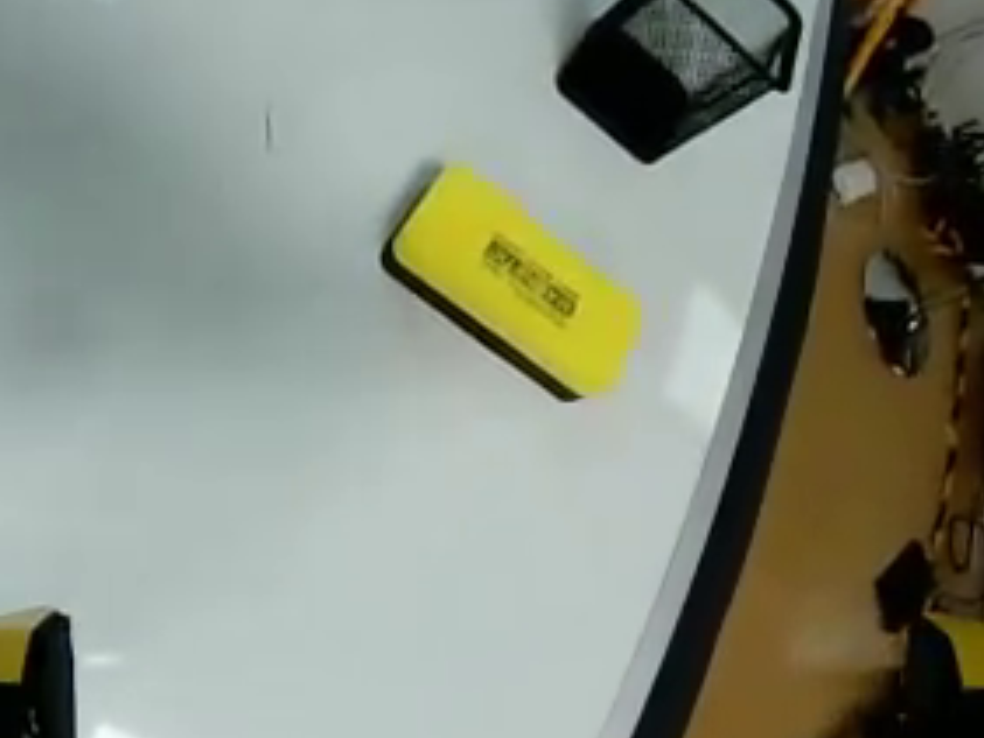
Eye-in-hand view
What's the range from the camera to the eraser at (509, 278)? 29.6 cm
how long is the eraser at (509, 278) 11.3 cm
